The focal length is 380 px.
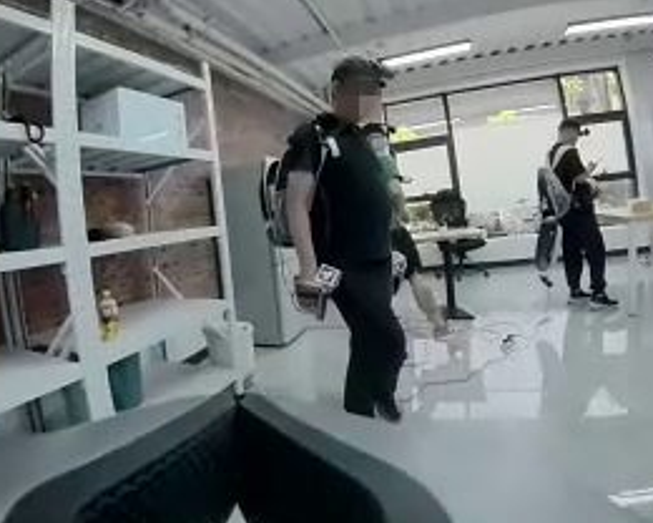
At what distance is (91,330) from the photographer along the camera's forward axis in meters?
1.10

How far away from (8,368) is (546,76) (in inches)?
222.43

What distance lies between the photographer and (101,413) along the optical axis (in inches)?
43.79

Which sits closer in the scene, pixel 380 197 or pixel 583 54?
pixel 380 197

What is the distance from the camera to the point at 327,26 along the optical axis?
301.2 centimetres

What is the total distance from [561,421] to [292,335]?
6.121 feet

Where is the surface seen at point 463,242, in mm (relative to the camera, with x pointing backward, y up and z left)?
(-4558, 208, -1638)

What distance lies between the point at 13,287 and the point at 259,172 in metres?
1.78

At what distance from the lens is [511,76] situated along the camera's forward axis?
170.73 inches

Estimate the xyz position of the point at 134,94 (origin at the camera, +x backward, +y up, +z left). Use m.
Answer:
(-1.366, 0.705, 0.793)

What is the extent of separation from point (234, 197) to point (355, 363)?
171.2cm

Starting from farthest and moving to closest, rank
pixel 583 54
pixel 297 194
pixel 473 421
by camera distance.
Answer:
pixel 583 54 → pixel 473 421 → pixel 297 194

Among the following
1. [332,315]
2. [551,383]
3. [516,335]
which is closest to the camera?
[551,383]

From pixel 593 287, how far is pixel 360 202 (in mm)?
2680

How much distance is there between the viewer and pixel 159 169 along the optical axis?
2015 millimetres

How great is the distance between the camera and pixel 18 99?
1285 mm

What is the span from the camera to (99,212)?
1.78 meters

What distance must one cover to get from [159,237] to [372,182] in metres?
0.88

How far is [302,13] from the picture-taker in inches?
114.43

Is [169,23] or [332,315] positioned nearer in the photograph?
[169,23]

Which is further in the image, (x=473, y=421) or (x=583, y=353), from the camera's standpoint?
(x=583, y=353)

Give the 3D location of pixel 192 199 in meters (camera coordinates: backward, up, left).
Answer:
(-2.646, 0.450, 0.983)

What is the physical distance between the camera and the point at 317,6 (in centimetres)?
280.6
